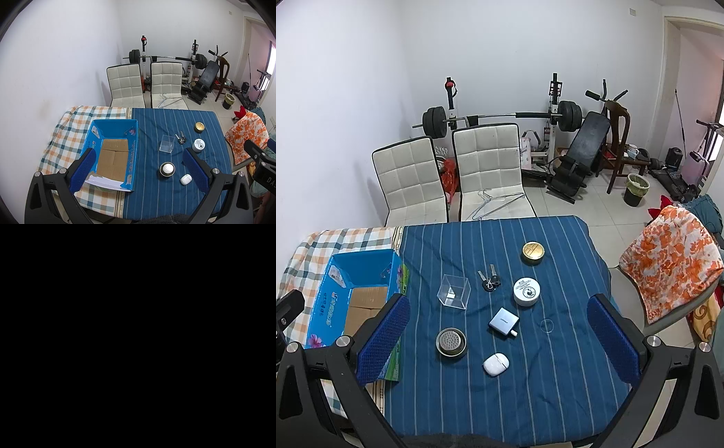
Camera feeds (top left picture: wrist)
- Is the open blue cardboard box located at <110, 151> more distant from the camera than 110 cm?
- No
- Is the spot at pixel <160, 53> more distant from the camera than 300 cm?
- No
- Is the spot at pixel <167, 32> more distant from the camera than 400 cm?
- No
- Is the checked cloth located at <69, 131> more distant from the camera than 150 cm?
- No
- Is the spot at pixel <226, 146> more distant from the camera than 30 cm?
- Yes
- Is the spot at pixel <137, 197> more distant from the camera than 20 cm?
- Yes
